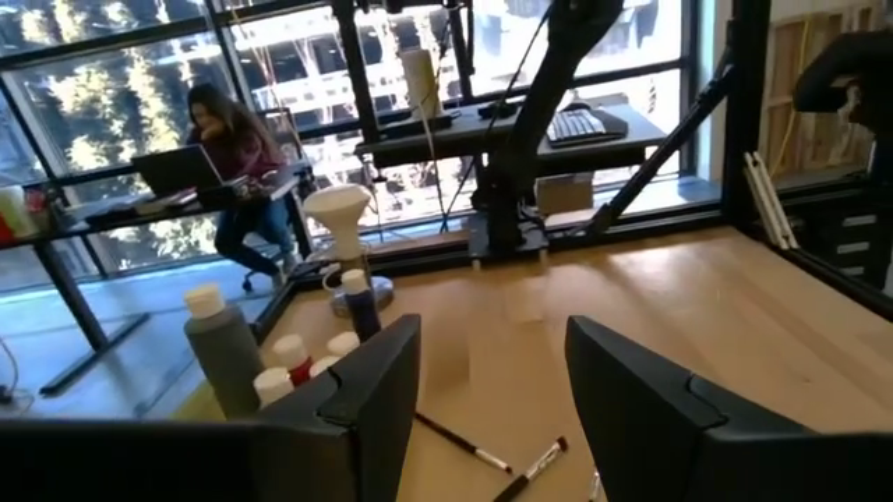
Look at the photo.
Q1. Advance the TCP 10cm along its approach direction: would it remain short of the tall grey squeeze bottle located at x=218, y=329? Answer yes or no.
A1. yes

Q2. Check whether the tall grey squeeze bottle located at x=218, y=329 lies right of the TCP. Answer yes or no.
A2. no

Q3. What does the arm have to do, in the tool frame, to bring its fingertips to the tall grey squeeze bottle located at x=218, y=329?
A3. left by 21.2cm; down by 13.8cm; forward by 24.6cm

